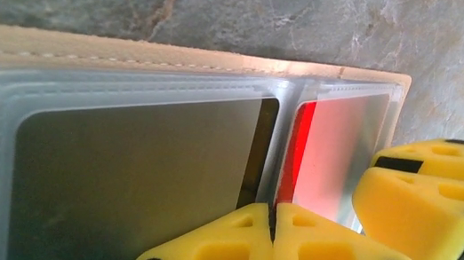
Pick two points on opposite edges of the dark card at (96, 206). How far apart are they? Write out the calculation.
Physical span ≈ 4.8 cm
Edges: (11, 211), (237, 198)
Span in the image = √((237 - 11)² + (211 - 198)²) = 226 px
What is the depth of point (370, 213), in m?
0.115
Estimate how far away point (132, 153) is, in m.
0.064
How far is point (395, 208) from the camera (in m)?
0.106
